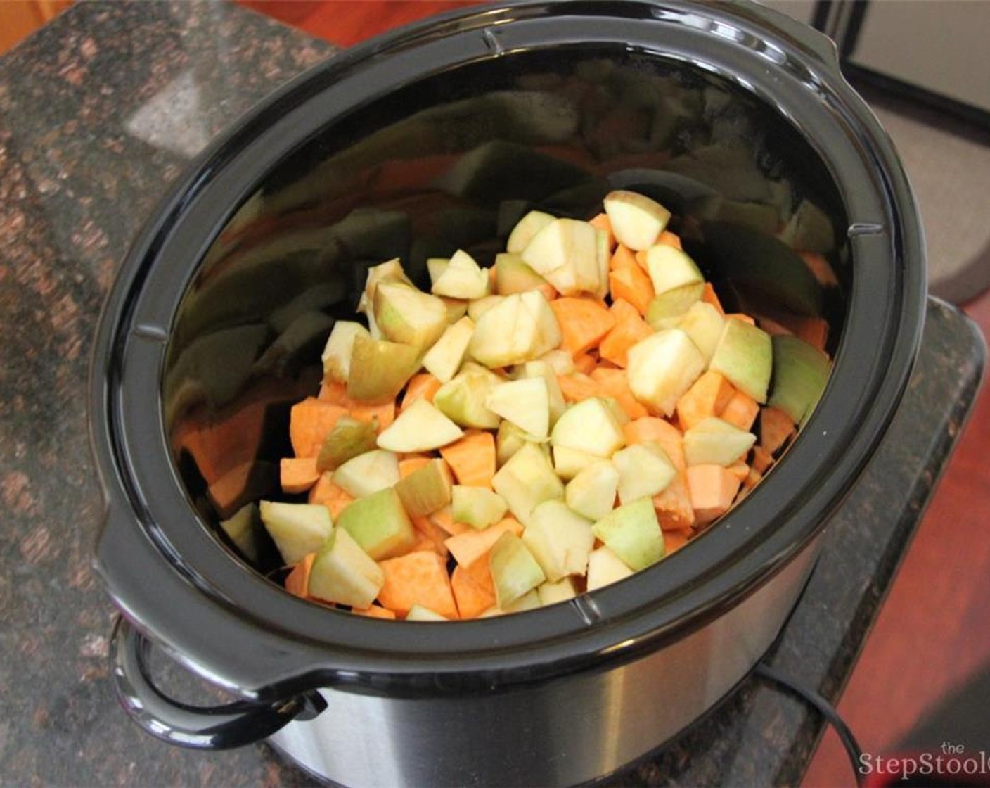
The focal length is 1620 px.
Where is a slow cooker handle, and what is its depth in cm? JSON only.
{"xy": [193, 717], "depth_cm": 60.7}
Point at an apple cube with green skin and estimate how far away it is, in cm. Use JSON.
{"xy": [515, 331], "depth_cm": 76.8}
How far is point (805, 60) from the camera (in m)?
0.704
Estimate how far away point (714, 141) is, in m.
0.750
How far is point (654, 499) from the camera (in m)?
0.713
